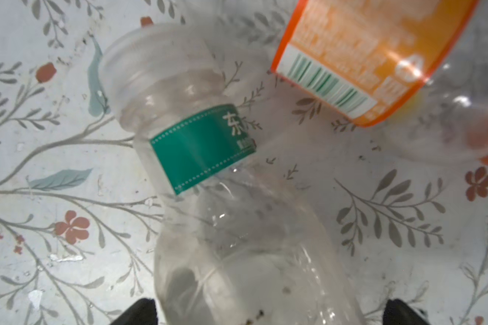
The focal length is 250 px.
(1) Does nudging the orange label at (408, 42) on its right side, as the camera sees it, move it farther or closer, relative to the green label at (201, 148)?
Solution: Closer
(2) False or true: from the camera, it is false that the orange label at (408, 42) is right of the green label at (201, 148)?
Solution: False
